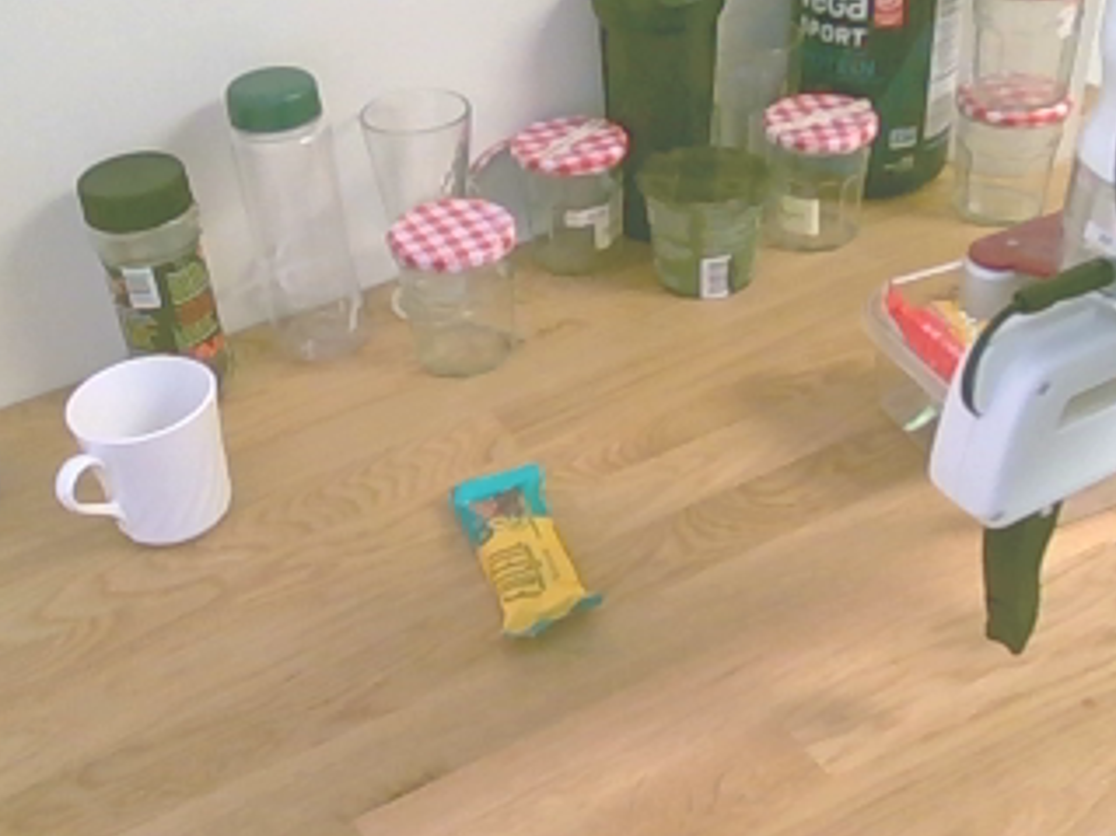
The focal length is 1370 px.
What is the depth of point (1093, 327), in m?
0.507
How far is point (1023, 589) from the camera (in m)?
0.582
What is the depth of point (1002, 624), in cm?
60.9
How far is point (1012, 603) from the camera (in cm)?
59.4
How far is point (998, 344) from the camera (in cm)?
49.5
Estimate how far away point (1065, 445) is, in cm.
52.4
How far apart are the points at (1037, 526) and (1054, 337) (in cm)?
9.3
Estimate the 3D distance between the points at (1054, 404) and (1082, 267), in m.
0.054
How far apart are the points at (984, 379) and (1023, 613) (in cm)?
13.9
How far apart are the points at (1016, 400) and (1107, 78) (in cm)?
11.9
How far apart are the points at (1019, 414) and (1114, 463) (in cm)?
7.7
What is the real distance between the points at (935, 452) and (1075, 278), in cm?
8.4
